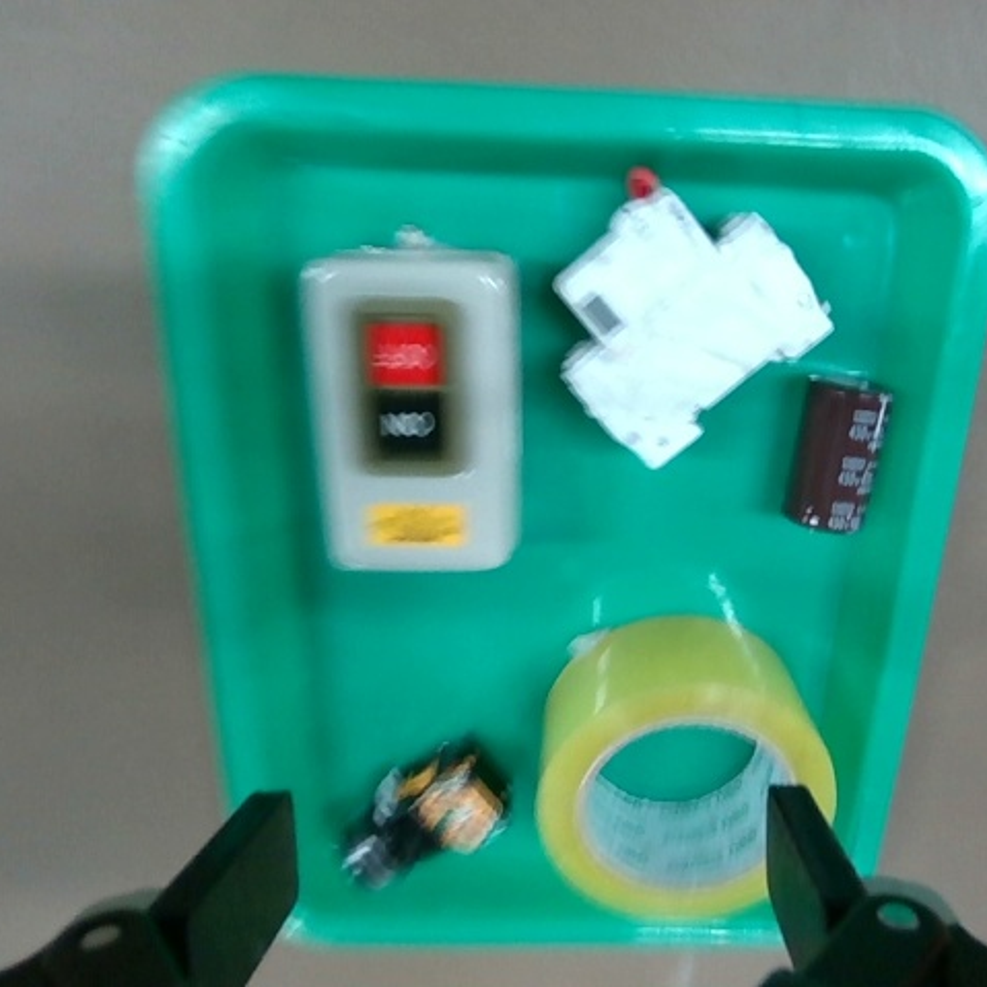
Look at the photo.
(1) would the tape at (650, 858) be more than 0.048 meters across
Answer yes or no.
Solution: Yes
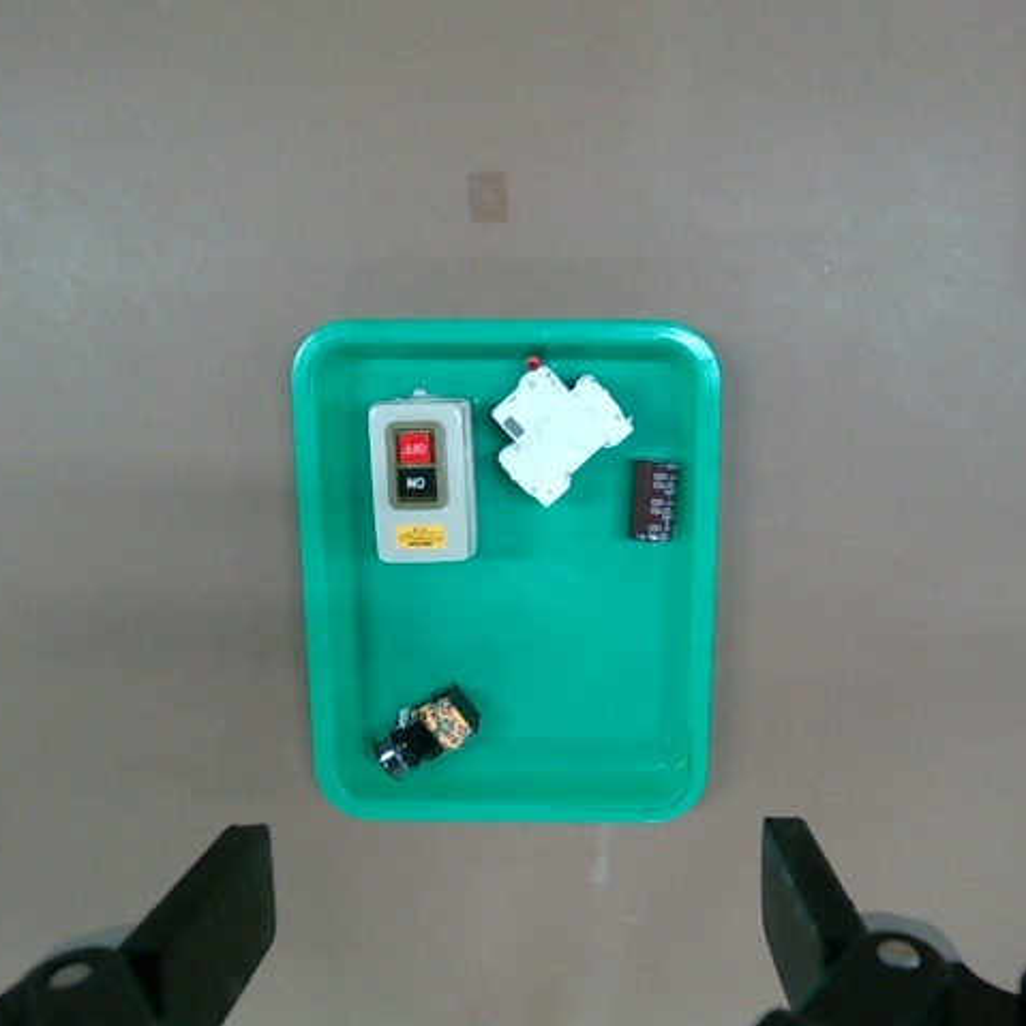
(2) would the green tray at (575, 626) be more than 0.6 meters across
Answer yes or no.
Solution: No
